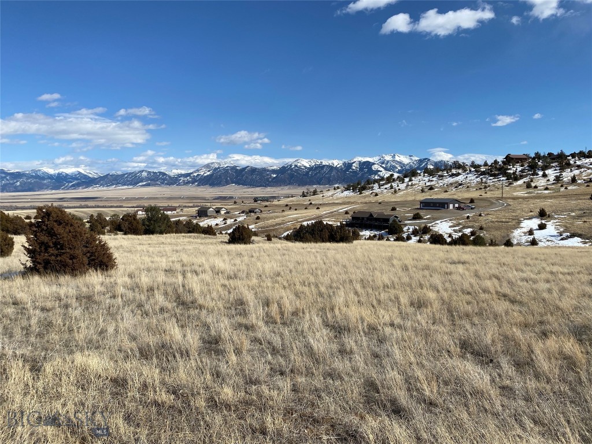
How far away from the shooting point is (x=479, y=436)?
9.34 ft

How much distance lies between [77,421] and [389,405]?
10.5ft

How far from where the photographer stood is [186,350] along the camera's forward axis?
4586mm

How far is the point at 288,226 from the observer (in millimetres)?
62875

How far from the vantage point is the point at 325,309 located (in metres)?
6.67

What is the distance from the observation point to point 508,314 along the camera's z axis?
6.14m

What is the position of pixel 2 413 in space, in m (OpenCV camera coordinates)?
(-2.96, 1.93, 3.09)

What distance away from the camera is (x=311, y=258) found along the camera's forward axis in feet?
47.7

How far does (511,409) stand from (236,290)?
248 inches

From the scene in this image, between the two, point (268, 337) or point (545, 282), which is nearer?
point (268, 337)

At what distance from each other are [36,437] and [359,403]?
310 cm

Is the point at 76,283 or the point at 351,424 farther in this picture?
the point at 76,283

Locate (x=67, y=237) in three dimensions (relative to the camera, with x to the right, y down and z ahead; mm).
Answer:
(-7491, 502, 10047)

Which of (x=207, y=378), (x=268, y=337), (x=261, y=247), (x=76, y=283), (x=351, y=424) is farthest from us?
(x=261, y=247)

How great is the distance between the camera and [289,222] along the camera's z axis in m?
69.7

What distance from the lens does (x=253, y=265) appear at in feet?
40.2

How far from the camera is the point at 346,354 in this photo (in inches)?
180

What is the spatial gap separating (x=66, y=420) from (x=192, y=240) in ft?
80.2

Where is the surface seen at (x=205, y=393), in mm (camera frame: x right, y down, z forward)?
(-1031, 1953, 3494)

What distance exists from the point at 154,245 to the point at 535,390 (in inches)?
845

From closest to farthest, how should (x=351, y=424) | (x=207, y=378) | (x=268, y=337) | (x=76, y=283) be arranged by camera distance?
1. (x=351, y=424)
2. (x=207, y=378)
3. (x=268, y=337)
4. (x=76, y=283)

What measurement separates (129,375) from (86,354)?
3.22ft

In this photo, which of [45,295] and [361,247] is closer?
[45,295]
